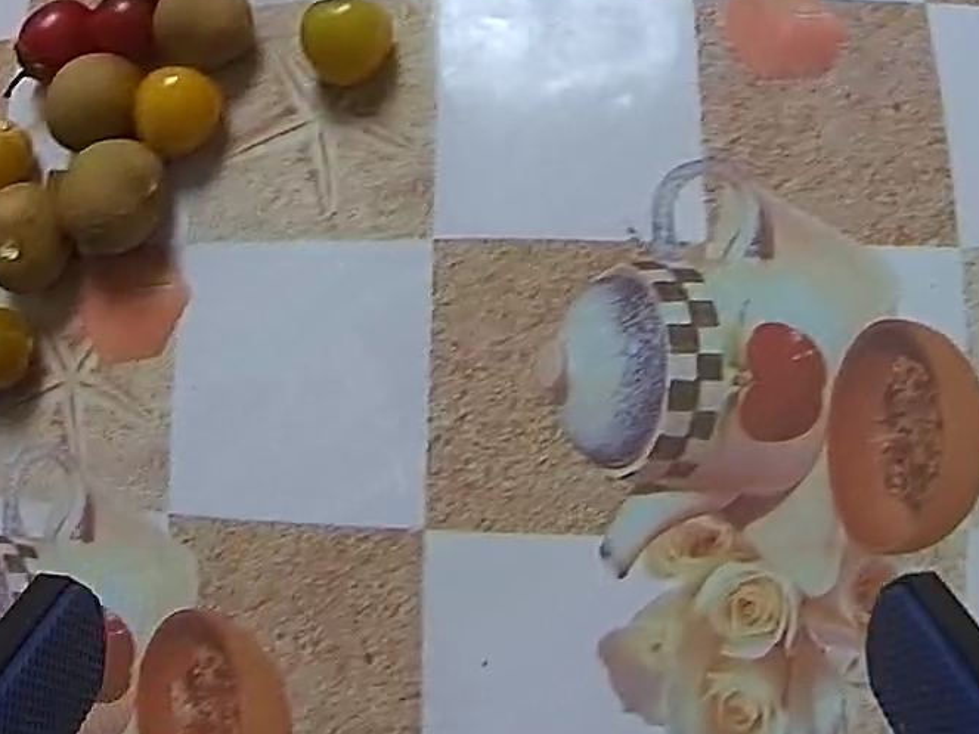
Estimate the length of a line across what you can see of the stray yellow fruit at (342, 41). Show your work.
Real size ~ 2.2 cm
Endpoints: (301, 41), (393, 41)
Size in pixels = 393 - 301 = 92 px
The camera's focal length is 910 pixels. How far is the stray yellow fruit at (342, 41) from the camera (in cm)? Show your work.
Depth = focal length * real size / size in pixels = 910 * 2.2 / 92 = 21.8 cm
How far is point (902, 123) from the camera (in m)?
0.203
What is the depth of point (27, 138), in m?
0.218
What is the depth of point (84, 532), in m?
0.209
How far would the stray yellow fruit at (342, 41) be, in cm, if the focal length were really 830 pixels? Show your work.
Depth = focal length * real size / size in pixels = 830 * 2.2 / 92 = 19.8 cm
